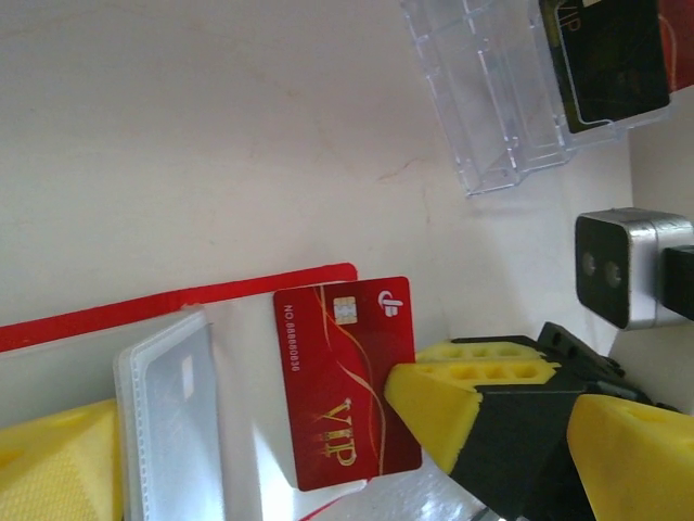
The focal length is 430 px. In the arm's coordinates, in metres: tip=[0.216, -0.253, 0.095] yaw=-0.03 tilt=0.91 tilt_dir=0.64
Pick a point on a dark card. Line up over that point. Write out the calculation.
Dark card: pixel (607, 54)
Going straight down, the gripper lands at: (210, 375)
Gap right in the image: about 0.207 m
Gap up in the image: about 0.161 m
Image right, in the arm's axes = (cos(yaw), sin(yaw)) = (cos(-0.03), sin(-0.03)) = (1.000, -0.030)
Image up, in the arm's axes = (-sin(yaw), cos(yaw)) = (0.030, 1.000)
Move = gap right * image right + gap up * image up = 0.207 * (1.000, -0.030) + 0.161 * (0.030, 1.000) = (0.212, 0.155) m
Target = tip + move = (0.216, -0.253) + (0.212, 0.155) = (0.428, -0.098) m
Distance to move = sqrt(0.212^2 + 0.155^2) = 0.263 m
Lined up already (within 0.02 m)? 0.263 >= 0.02, so no
